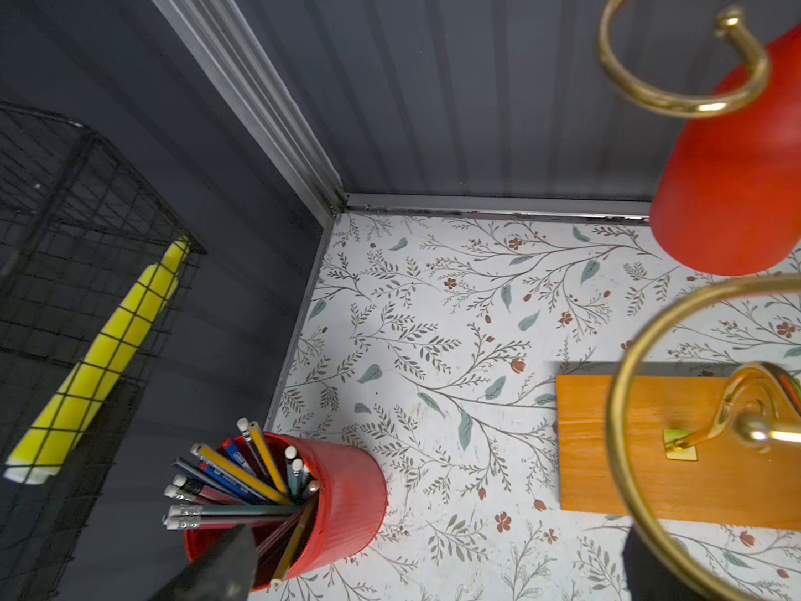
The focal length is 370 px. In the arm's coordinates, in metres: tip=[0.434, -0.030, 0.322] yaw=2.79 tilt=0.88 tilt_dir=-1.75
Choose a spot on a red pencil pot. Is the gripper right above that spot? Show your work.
Red pencil pot: at (354, 501)
Where the gripper would land: (498, 513)
Error right in the picture ≈ -0.118 m
Error up in the picture ≈ 0.011 m
Picture right, in the arm's axes = (cos(yaw), sin(yaw)) = (cos(2.79), sin(2.79)) = (-0.939, 0.344)
Picture up, in the arm's axes = (-sin(yaw), cos(yaw)) = (-0.344, -0.939)
Move = error right * picture right + error up * picture up = -0.118 * (-0.939, 0.344) + 0.011 * (-0.344, -0.939) = (0.107, -0.051) m
New position = tip + move = (0.434, -0.030) + (0.107, -0.051) = (0.541, -0.081) m
Distance to move = sqrt(0.107^2 + (-0.051)^2) = 0.119 m
Lined up (within 0.02 m)? 0.119 >= 0.02, so no
